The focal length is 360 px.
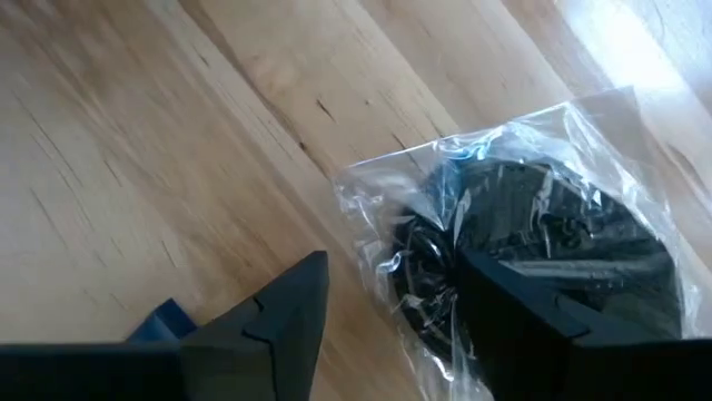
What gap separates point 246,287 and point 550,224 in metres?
0.093

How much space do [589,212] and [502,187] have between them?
0.030 m

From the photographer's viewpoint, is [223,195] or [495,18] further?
[495,18]

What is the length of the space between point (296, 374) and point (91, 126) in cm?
8.5

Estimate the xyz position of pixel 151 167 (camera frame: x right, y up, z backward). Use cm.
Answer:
(-5.9, 0.9, -9.9)

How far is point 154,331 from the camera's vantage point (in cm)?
9.7

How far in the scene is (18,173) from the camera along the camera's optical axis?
9.3 cm

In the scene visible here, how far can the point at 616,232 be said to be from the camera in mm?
114

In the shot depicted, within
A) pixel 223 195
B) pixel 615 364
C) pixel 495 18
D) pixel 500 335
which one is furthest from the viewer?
pixel 495 18

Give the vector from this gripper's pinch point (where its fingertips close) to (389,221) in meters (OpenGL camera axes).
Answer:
(-0.002, 0.012, -0.001)

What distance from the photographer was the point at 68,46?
0.317ft

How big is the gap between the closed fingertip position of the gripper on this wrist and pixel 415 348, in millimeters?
27

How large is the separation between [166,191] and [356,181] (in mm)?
54

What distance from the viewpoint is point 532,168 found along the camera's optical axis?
11.3 centimetres

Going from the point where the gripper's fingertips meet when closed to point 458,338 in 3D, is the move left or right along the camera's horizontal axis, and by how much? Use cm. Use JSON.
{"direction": "right", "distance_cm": 1.8}

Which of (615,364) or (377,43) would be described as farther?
(377,43)

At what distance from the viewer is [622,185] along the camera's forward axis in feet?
0.401

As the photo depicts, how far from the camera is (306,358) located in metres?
0.080

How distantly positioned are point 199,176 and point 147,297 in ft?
0.117

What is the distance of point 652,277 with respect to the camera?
0.113m

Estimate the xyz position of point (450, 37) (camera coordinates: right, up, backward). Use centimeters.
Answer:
(2.9, 5.4, -11.9)

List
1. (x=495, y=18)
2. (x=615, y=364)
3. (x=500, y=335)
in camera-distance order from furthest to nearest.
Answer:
(x=495, y=18) → (x=500, y=335) → (x=615, y=364)

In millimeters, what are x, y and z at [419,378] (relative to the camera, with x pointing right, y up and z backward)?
(17, -54, -110)

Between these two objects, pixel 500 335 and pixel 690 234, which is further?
pixel 690 234

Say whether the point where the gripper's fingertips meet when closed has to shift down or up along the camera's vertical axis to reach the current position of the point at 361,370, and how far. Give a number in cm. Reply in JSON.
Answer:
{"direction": "down", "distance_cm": 3.2}

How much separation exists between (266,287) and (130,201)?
0.050 meters

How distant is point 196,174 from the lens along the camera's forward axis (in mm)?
101
